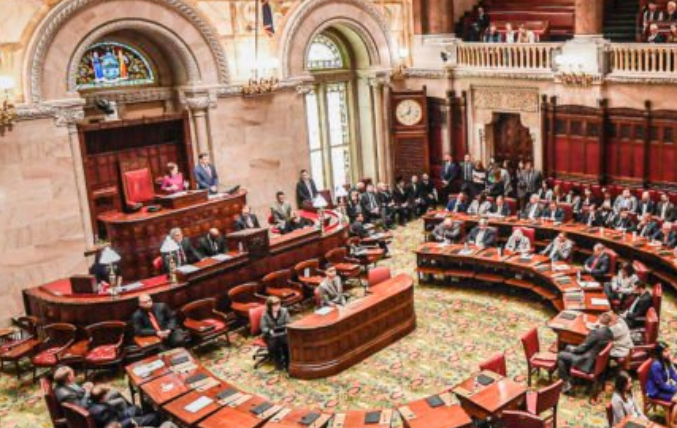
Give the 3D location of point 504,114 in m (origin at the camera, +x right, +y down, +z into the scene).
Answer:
(4.71, -2.79, 20.21)

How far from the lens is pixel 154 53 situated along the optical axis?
667 inches

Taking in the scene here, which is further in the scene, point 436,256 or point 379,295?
point 436,256

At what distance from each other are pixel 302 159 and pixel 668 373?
11.9 meters

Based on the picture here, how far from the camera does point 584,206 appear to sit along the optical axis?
16106mm

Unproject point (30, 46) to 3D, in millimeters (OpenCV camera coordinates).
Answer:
(-5080, -2885, 14464)

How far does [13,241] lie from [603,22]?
46.7 ft

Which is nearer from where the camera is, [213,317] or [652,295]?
[652,295]

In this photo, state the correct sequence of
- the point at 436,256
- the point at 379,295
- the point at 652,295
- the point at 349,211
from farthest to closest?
the point at 349,211, the point at 436,256, the point at 379,295, the point at 652,295

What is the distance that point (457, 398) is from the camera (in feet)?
28.2

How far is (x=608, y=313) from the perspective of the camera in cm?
934

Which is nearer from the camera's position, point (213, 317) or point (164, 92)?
point (213, 317)

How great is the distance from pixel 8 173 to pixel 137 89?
327 cm

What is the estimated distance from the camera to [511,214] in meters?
16.6

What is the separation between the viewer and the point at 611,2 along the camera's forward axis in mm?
21003

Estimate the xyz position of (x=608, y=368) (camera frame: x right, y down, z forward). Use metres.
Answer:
(3.70, 2.14, 9.56)

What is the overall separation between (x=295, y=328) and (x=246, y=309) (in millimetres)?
2179

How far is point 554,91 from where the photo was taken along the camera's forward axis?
59.8 ft

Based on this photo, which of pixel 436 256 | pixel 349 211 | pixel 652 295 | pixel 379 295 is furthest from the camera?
pixel 349 211

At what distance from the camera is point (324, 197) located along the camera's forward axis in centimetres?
1844

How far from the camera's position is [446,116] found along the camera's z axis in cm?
2081

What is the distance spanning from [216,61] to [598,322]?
424 inches

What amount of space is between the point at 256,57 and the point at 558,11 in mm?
8850
